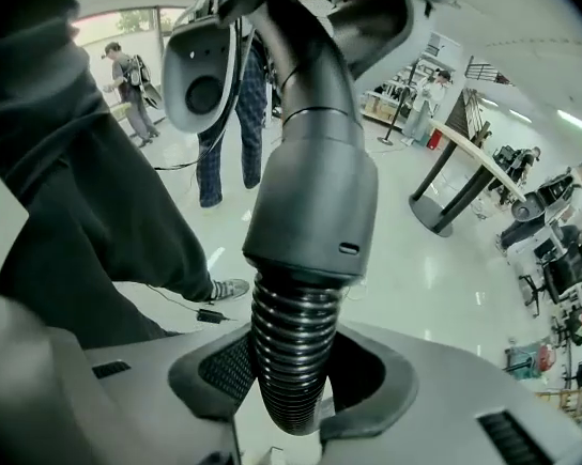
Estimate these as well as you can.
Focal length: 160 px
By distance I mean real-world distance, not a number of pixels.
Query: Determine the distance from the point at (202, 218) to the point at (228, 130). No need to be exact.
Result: Close to 1.67 meters.
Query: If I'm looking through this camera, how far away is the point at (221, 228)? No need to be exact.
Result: It's 1.04 meters away.
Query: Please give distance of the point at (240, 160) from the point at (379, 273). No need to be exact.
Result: It's about 1.57 meters.
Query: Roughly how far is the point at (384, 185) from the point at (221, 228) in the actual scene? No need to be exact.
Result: 1.57 meters or so.
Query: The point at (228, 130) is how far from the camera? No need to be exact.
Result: I'd say 2.03 meters.
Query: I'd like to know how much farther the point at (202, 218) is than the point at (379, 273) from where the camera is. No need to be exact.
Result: 0.15 meters more distance.
